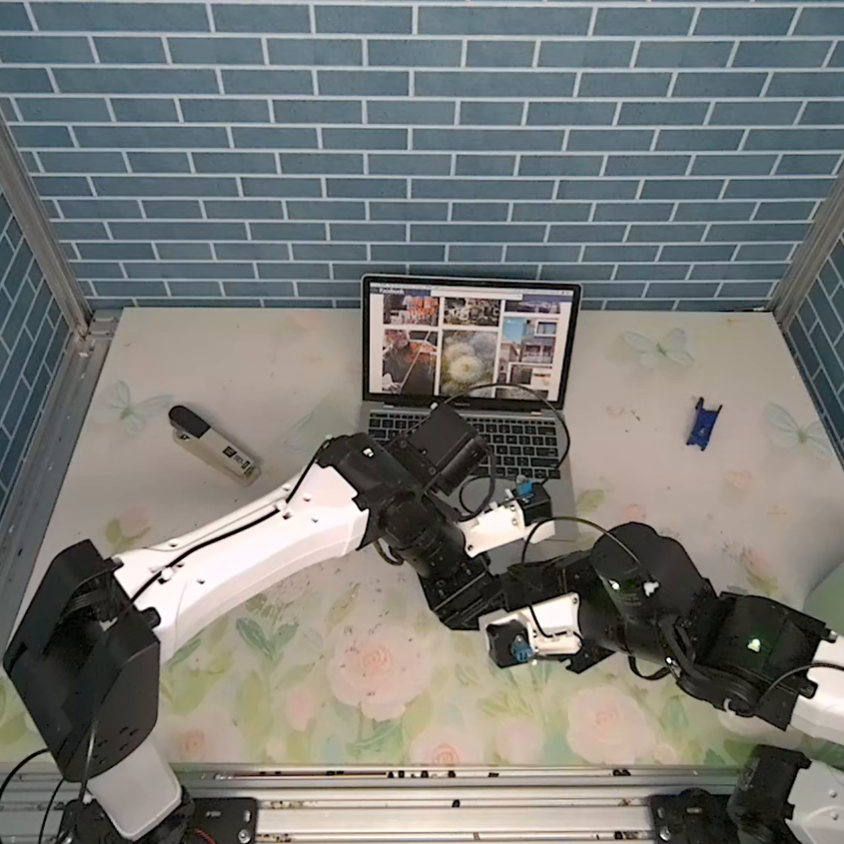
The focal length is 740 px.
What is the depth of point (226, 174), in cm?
105.7
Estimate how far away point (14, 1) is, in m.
0.876
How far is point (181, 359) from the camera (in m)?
1.180
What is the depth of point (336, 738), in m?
0.818
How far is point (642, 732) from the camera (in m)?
0.825
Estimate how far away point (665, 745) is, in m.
0.814
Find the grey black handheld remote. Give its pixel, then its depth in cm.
(189, 428), 102.0 cm
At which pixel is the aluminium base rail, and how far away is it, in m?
(323, 830), 0.770 m
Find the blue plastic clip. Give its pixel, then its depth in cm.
(705, 418), 108.1 cm
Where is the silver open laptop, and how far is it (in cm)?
(499, 351), 104.9 cm
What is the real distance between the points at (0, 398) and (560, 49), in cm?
88.6
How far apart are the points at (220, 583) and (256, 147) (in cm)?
71.9
